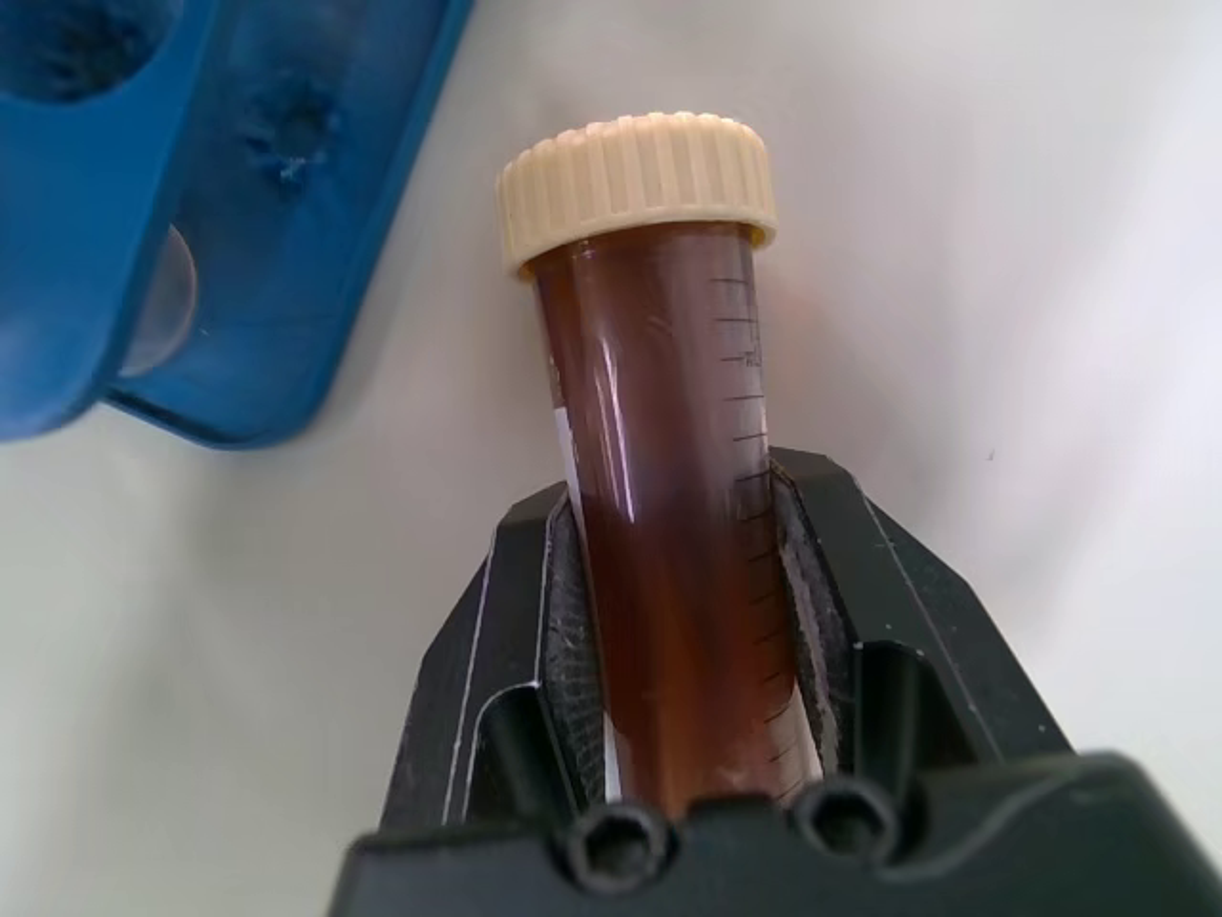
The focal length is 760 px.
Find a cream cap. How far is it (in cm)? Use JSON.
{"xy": [646, 170], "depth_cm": 7.9}
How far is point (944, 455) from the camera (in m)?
0.104
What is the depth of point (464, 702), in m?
0.064
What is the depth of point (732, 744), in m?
0.088
